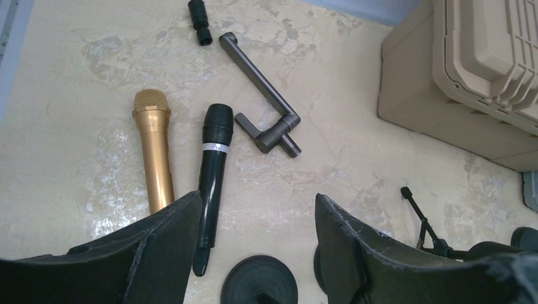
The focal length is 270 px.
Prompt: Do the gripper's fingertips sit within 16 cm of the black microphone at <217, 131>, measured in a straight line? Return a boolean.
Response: False

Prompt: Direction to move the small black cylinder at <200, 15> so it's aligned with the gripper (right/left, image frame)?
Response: Right.

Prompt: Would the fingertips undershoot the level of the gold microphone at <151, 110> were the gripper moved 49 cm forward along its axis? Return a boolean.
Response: False

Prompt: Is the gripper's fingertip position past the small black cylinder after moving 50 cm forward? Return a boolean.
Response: True

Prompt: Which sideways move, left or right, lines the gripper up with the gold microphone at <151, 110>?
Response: Left.

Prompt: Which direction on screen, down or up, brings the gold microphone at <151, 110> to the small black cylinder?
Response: Up.

